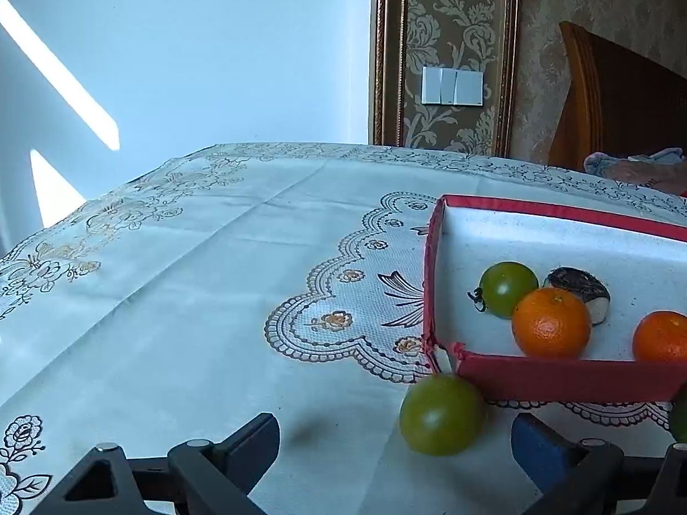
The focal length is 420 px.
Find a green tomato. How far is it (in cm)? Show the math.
Position in the image: (442, 411)
Edge pixels: (401, 404), (482, 425)
Span in pixels = √((482 − 401)² + (425 − 404)²) = 84 px
Physical span ≈ 3.2 cm
Depth = focal length × physical span / span in pixels = 420 × 3.2 / 84 = 16.0 cm
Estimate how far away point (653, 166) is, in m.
1.058
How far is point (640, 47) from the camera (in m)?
1.171
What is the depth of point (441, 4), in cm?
74.8
